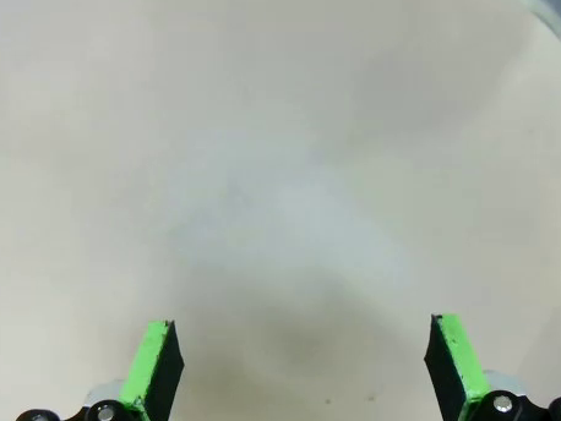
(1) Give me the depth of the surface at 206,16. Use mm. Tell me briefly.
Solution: The surface at 206,16 lies at roughly 263 mm from the camera.
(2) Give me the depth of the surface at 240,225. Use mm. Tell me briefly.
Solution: The surface at 240,225 lies at roughly 252 mm from the camera.
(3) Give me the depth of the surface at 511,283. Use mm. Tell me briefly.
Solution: The surface at 511,283 lies at roughly 270 mm from the camera.
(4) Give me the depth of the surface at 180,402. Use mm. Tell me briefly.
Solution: The surface at 180,402 lies at roughly 236 mm from the camera.
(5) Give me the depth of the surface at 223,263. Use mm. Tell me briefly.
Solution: The surface at 223,263 lies at roughly 248 mm from the camera.
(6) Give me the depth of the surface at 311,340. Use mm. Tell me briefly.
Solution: The surface at 311,340 lies at roughly 250 mm from the camera.
